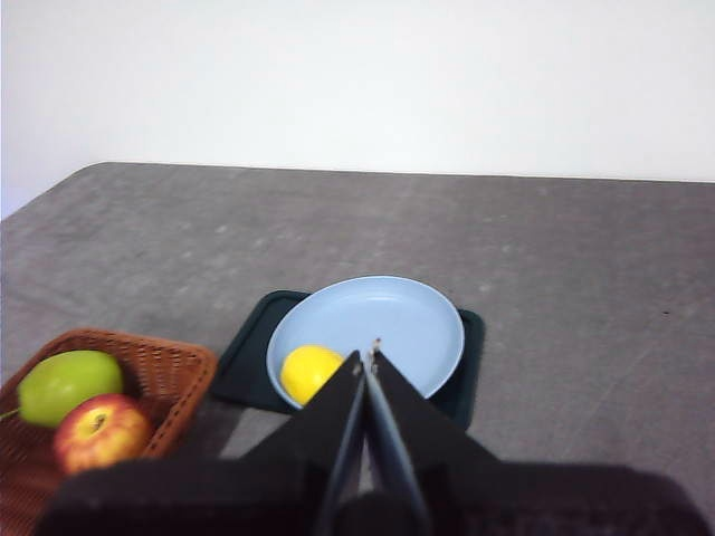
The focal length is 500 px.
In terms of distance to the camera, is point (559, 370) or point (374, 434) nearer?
point (374, 434)

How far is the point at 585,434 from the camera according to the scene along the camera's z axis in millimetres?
433

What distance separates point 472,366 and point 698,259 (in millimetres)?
319

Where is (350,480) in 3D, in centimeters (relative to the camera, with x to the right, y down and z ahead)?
(-0.3, 4.2, 9.9)

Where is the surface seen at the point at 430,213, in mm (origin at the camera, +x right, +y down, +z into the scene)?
(94, -77, 735)

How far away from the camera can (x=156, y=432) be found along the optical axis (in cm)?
40.6

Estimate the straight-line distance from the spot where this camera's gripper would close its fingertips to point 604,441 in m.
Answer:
0.380

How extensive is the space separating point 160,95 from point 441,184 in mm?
518

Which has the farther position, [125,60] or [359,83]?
[125,60]

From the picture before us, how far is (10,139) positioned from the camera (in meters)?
1.033

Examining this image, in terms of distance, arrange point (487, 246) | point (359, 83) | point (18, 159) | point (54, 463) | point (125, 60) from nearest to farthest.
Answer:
1. point (54, 463)
2. point (487, 246)
3. point (359, 83)
4. point (125, 60)
5. point (18, 159)

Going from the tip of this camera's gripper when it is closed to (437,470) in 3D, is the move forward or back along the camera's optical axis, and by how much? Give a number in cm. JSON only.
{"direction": "back", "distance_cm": 6.0}

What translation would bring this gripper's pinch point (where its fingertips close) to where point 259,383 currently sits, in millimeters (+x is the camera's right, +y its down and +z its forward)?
(-109, 89, 387)

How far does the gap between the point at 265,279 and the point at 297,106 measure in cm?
33.1

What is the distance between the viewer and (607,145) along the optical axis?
73.3 centimetres

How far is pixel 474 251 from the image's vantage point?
2.140ft

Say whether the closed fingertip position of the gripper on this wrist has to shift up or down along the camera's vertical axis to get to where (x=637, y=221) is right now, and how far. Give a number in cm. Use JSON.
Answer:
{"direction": "up", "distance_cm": 8.8}

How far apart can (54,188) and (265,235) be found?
48.8cm

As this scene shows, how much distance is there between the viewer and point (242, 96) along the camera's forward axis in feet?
2.769

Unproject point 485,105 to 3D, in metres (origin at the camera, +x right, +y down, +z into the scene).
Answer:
(0.175, -0.238, 0.745)

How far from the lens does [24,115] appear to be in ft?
3.247

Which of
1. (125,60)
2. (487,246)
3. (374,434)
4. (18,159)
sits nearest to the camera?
(374,434)

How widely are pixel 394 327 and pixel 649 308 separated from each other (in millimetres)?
271

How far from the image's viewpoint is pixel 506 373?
0.493m

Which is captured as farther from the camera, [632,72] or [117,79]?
[117,79]

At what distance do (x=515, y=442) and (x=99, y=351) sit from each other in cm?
40.7

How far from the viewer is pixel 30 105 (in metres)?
0.971
